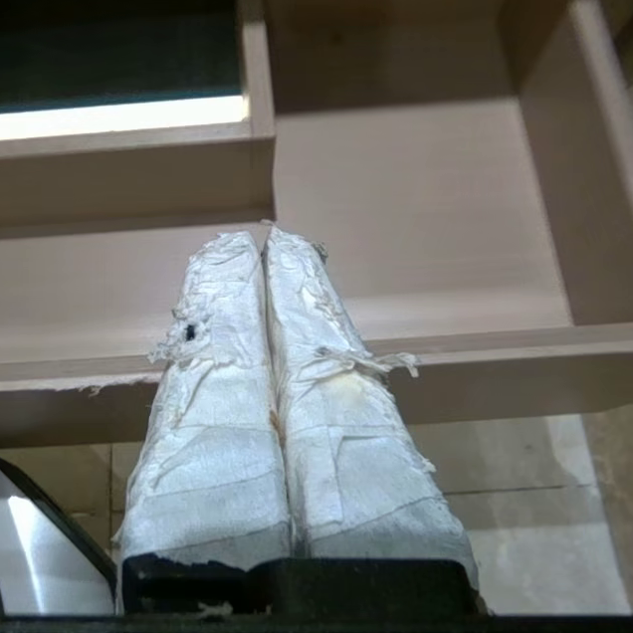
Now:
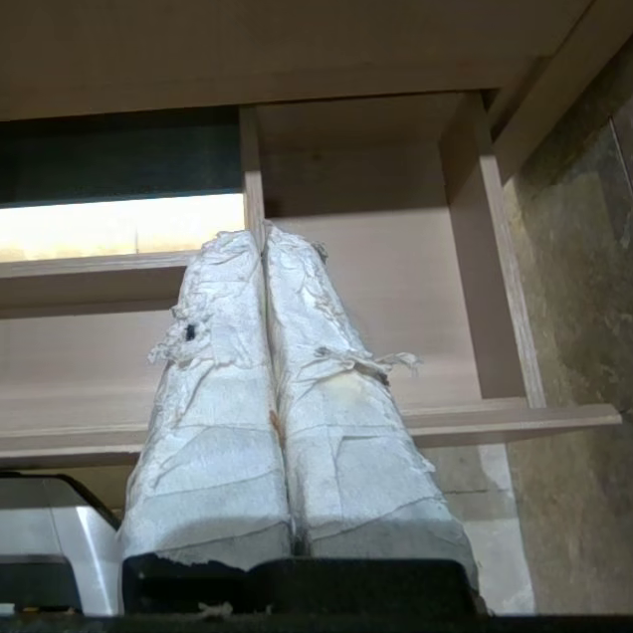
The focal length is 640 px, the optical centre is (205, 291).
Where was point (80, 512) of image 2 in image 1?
[12, 507]
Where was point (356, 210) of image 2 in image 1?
[393, 101]
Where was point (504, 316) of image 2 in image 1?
[622, 210]
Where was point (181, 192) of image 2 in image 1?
[161, 93]
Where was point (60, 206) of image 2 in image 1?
[4, 112]
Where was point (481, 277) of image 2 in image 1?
[577, 168]
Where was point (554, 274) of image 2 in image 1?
out of view
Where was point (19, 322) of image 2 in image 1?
out of view
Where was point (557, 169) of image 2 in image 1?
out of view
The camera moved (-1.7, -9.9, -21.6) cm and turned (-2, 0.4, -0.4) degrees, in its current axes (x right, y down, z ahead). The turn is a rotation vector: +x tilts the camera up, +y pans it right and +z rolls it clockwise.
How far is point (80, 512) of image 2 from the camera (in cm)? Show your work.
Match in image 1: (12, 507)
Lens distortion: small
Corrected for the turn = (12, 507) rotated by (2, -0.4, 0.4) degrees = (8, 481)
Shift in x = 8 − 80 = -72 px
Pixels from centre = 8 − 205 = -197 px
Depth = (focal length × move right − pixels from centre × move ahead) / shift = (640 × (-1.7) − (-197) × (-21.6)) / (-72) = (-1088 − 4255.2) / (-72) = -5343.2 / (-72) = 74.2 cm
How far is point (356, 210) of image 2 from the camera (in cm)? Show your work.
Match in image 1: (393, 101)
Lens distortion: small
Corrected for the turn = (393, 101) rotated by (2, -0.4, 0.4) degrees = (392, 78)
Shift in y = 78 − 210 = -132 px
Pixels from centre = 78 − 291 = -213 px
Depth = (focal length × move down − pixels from centre × move ahead) / shift = (640 × (-9.9) − (-213) × (-21.6)) / (-132) = (-6336 − 4600.8) / (-132) = -10936.8 / (-132) = 82.9 cm
